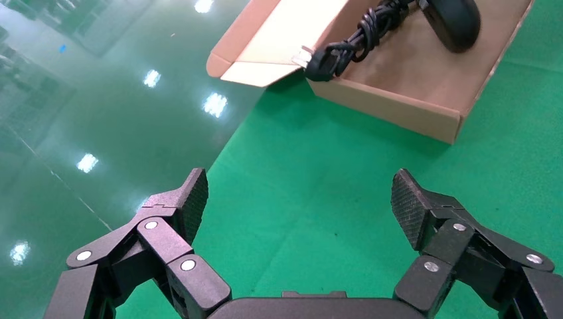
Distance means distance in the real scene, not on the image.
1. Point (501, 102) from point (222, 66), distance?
38.2 cm.
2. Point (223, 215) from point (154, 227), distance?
27.1 cm.
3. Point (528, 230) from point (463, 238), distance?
22.2 cm.
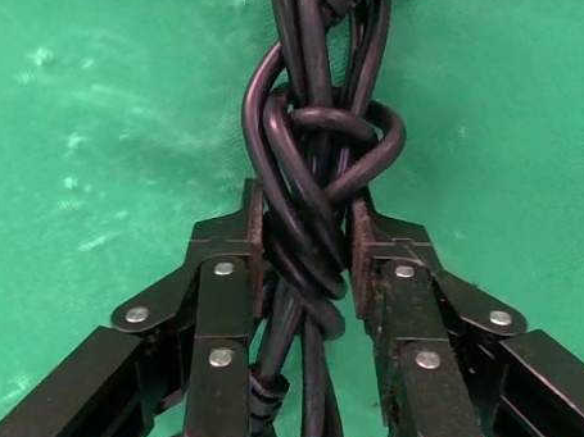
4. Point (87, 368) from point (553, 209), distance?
16.2 cm.
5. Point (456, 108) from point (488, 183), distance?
2.8 cm.
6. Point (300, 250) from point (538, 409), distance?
6.8 cm.
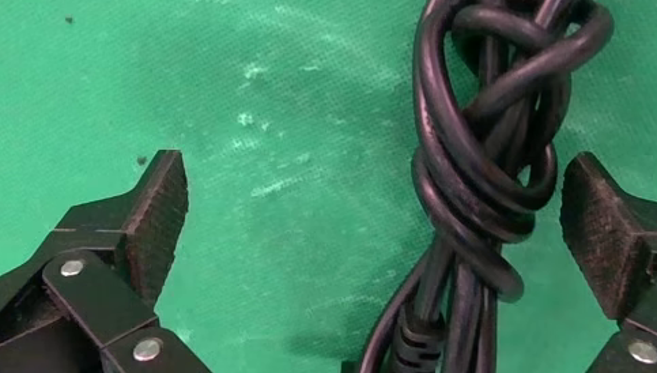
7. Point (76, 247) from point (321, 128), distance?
7.2 cm.
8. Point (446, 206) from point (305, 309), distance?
6.3 cm.
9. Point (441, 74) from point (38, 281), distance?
9.3 cm.
